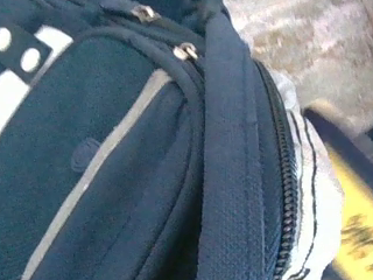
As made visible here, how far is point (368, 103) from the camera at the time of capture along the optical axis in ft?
1.118

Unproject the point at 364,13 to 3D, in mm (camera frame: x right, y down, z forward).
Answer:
(145, -102, 374)

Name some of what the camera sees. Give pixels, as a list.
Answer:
- student bag [73,236]

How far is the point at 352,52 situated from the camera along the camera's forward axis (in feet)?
1.184

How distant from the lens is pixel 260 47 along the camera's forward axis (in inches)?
14.73

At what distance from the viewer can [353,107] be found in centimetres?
34.1

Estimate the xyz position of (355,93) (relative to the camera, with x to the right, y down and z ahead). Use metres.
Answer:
(0.128, -0.035, 0.346)

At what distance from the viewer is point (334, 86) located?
0.351 m

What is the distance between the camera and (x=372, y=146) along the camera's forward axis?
32.6 cm

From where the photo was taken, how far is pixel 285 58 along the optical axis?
367 mm

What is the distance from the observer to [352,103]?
34.3cm
